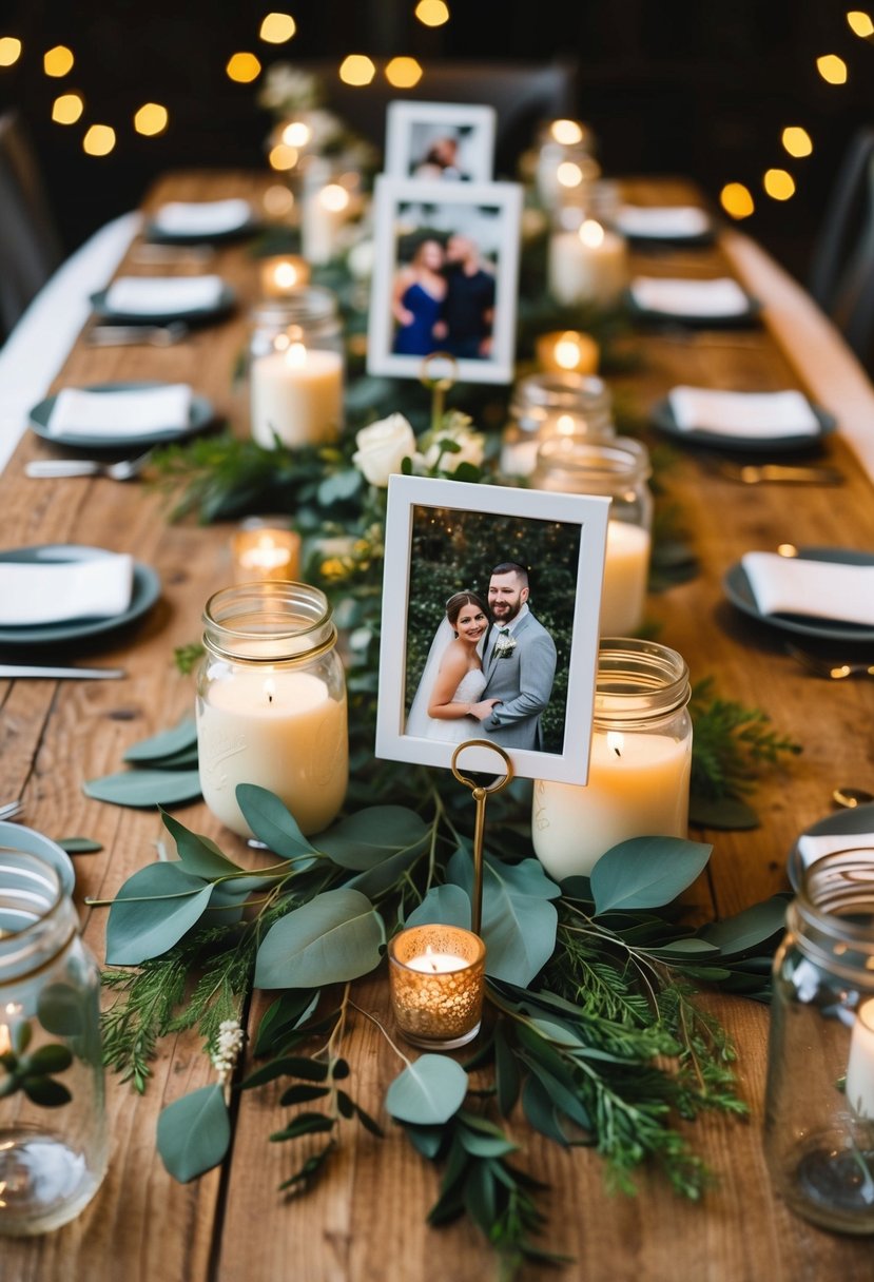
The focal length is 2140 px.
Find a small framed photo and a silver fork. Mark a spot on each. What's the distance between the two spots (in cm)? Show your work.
Small framed photo: pixel (489, 627), depth ~ 113.4 cm
Silver fork: pixel (89, 467), depth ~ 185.3 cm
Offset across the image ~ 35.9 cm
Depth offset = 185.3 - 113.4 = 71.9 cm
Distance = sqrt(offset across the image**2 + depth offset**2) = sqrt(35.9**2 + 71.9**2) = 80.4 cm
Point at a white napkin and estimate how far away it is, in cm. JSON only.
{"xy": [742, 413], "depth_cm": 202.9}
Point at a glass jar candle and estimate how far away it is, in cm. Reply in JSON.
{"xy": [273, 702], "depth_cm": 122.5}
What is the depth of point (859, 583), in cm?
158.6
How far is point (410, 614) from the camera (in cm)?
114.9
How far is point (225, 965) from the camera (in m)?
1.136
